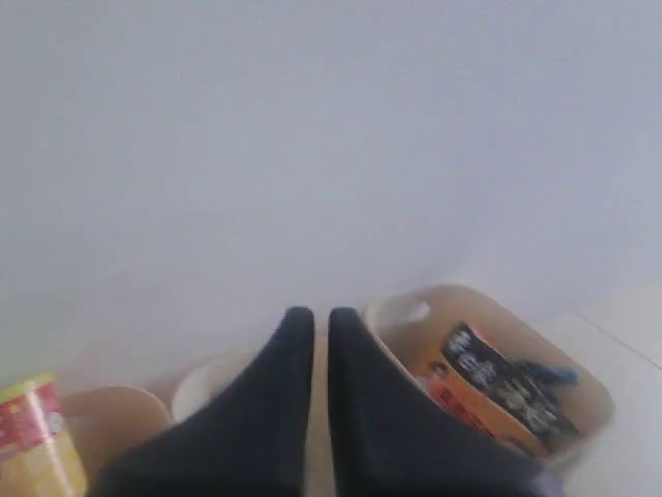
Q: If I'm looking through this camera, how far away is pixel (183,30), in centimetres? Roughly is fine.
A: Pixel (183,30) sits about 32 centimetres away.
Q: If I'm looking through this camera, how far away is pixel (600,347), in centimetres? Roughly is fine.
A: Pixel (600,347) sits about 79 centimetres away.
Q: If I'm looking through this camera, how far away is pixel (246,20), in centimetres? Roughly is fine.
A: Pixel (246,20) sits about 34 centimetres away.
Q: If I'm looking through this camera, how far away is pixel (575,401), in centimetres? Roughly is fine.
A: Pixel (575,401) sits about 52 centimetres away.
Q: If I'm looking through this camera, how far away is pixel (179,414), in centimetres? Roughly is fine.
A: Pixel (179,414) sits about 43 centimetres away.
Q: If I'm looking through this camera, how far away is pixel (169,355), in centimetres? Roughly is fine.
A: Pixel (169,355) sits about 47 centimetres away.
